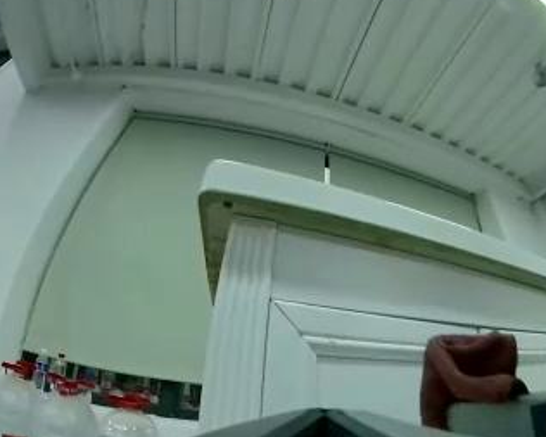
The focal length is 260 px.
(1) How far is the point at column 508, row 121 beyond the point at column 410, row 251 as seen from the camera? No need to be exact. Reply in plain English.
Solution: 1.6 metres, approximately.
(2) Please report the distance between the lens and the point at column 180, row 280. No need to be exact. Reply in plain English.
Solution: Estimated at 1.5 metres.
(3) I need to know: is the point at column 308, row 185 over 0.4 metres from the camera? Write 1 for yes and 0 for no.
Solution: 0
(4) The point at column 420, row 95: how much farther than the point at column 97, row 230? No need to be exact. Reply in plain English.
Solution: Roughly 0.5 metres.
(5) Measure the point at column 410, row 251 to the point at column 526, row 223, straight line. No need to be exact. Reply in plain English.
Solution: About 3.1 metres apart.
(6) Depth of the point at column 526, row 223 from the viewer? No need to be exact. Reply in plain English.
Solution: About 2.1 metres from the camera.
